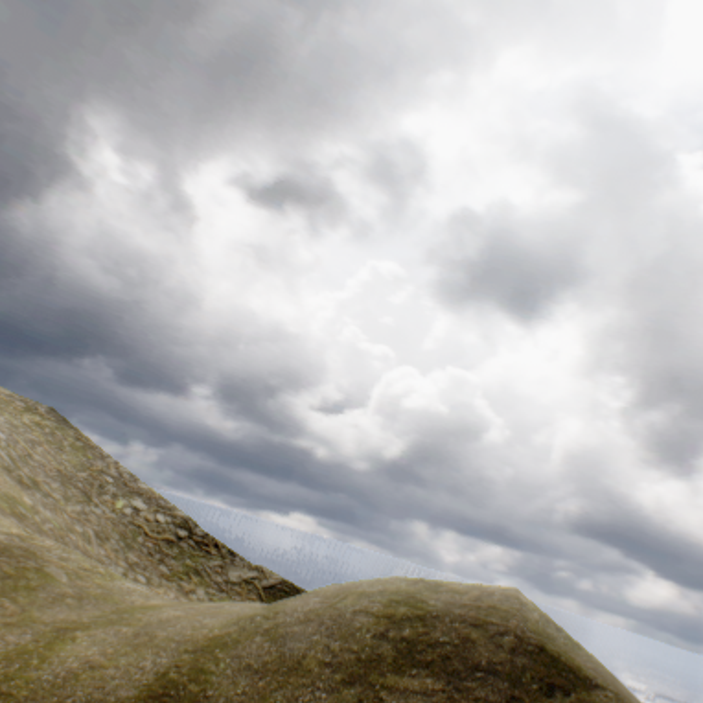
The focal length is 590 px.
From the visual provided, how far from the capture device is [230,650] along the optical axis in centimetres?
1100

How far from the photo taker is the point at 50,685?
31.8 feet

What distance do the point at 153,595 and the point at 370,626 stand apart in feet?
27.2

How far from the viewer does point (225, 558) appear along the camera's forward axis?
121 feet

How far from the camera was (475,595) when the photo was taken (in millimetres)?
13707

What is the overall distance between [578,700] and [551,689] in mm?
478

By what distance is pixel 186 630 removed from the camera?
12048 mm

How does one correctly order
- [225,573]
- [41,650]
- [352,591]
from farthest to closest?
[225,573], [352,591], [41,650]

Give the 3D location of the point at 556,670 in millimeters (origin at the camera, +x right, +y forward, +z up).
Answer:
(3688, 11254, -5842)

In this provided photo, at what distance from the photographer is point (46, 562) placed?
51.7 ft

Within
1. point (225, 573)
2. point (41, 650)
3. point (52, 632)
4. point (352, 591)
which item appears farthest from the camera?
point (225, 573)

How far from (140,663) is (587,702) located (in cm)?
793

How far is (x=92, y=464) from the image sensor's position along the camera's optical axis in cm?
3868

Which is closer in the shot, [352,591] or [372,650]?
[372,650]

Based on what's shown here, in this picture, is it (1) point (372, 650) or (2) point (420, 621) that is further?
(2) point (420, 621)

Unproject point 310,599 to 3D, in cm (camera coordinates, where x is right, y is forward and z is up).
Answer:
(-102, 1372, -571)

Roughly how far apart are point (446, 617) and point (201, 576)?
25.8 metres

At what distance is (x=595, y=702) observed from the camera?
35.5 ft

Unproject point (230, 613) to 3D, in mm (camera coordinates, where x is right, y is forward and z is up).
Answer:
(-2912, 13926, -6194)

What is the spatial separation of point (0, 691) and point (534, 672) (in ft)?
30.0

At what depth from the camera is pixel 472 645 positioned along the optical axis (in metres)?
11.4

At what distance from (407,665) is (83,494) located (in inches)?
1131

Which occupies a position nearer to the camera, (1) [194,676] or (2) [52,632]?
(1) [194,676]
